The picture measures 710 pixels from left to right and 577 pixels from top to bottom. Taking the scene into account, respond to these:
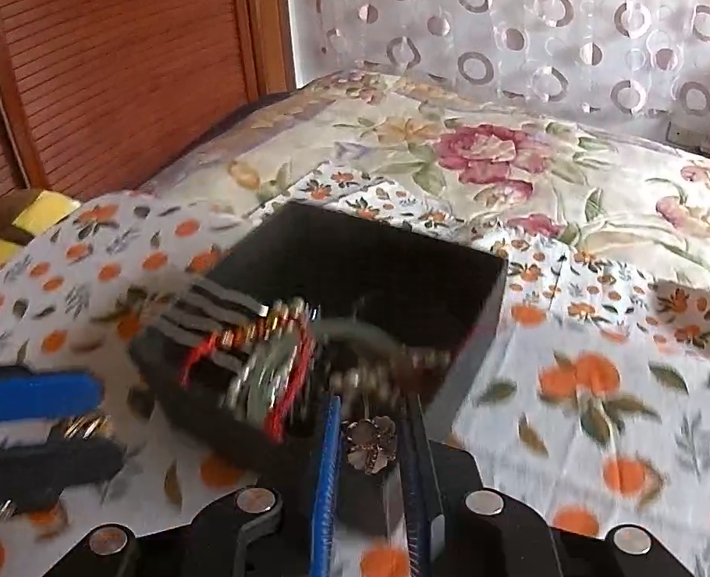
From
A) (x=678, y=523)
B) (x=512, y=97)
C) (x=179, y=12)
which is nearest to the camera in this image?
(x=678, y=523)

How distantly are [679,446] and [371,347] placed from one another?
16.1 cm

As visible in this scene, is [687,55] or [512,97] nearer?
[687,55]

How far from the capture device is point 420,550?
0.239 feet

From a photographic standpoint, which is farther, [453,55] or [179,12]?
[453,55]

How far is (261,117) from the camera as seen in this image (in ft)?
3.669

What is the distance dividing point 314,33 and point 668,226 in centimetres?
188.5

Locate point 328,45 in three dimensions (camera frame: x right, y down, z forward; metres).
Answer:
(-0.134, -1.155, 2.087)

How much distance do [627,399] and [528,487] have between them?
0.075 meters

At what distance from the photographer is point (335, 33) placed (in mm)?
2034

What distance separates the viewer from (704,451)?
181 mm

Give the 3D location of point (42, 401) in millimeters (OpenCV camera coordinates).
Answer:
(-97, 35, 123)

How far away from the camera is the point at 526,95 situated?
1.816 m

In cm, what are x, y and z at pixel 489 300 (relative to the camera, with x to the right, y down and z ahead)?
(5.5, 0.5, 19.3)

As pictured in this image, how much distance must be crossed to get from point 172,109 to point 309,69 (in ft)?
4.411

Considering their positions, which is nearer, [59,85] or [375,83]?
[59,85]

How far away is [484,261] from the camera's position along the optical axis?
21.7 cm

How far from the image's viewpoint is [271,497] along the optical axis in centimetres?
7.9

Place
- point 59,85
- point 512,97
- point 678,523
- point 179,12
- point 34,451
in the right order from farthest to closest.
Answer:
point 512,97, point 179,12, point 59,85, point 678,523, point 34,451

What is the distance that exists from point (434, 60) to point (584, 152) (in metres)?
1.152

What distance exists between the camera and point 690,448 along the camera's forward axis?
185mm

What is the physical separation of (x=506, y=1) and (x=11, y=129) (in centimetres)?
175.4

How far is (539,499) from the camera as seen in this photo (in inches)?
7.14
